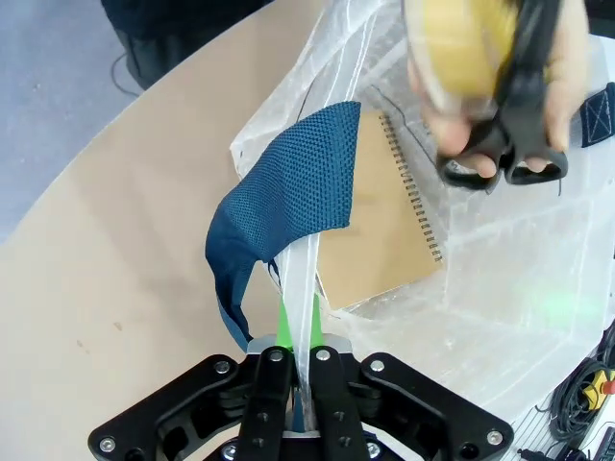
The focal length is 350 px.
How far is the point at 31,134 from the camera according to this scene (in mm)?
1029

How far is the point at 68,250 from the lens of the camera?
35.1 cm

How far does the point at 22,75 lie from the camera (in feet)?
3.370

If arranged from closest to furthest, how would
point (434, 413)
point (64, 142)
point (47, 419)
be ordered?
point (434, 413) < point (47, 419) < point (64, 142)

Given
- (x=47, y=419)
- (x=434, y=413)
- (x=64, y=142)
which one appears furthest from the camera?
(x=64, y=142)

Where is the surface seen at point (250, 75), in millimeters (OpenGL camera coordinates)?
(-65, 214, -422)

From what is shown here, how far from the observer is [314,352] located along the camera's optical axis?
115 millimetres

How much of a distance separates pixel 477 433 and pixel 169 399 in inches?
3.33

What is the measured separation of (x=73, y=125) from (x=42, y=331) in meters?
1.078

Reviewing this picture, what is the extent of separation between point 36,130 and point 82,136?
224 millimetres

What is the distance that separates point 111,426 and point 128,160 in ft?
1.219

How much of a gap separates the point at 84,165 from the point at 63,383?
26.8 cm

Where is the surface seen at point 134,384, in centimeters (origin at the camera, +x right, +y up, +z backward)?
(-19.2, -17.0, -34.9)

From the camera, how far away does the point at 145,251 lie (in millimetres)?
372

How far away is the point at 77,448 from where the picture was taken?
31.7 centimetres

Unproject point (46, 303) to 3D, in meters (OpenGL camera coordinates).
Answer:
(-0.304, -0.079, -0.336)

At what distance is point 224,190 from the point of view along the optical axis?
0.399 metres

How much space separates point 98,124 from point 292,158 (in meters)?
1.318

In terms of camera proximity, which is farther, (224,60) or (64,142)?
(64,142)

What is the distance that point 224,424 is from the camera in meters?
0.104

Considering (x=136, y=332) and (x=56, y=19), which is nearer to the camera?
(x=136, y=332)

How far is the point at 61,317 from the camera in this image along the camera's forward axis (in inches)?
13.36

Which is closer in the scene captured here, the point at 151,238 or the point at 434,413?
the point at 434,413
